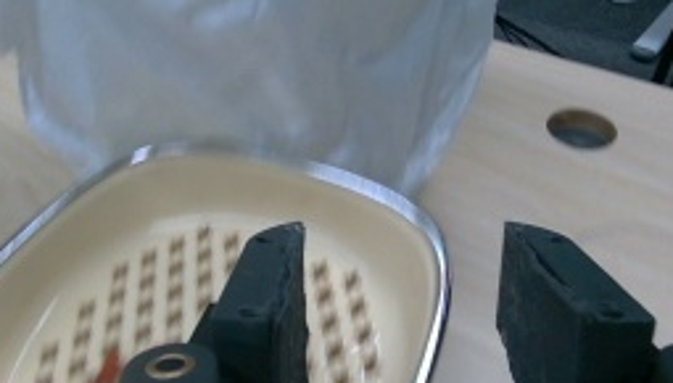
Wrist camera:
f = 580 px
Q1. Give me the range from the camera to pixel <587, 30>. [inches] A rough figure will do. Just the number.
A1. 69

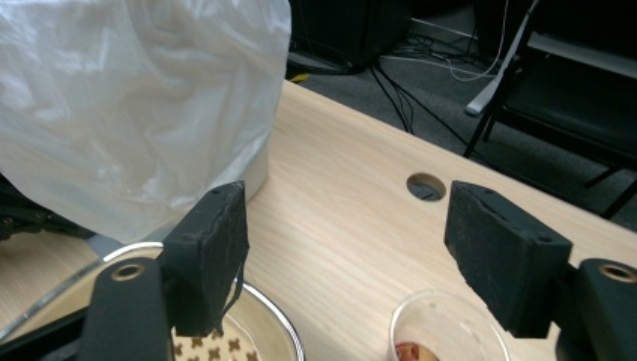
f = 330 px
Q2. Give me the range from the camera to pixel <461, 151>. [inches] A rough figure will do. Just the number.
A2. 57

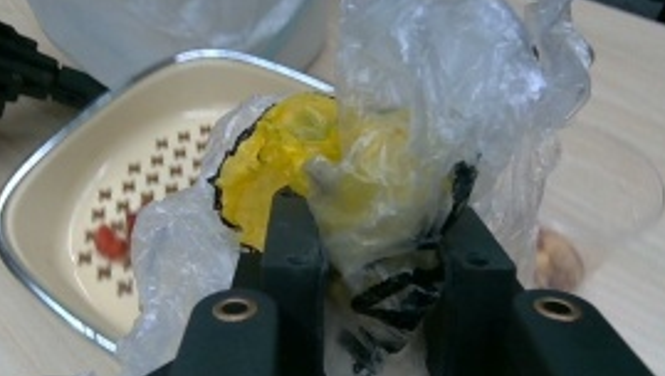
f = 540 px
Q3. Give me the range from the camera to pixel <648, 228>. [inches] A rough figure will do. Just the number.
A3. 14

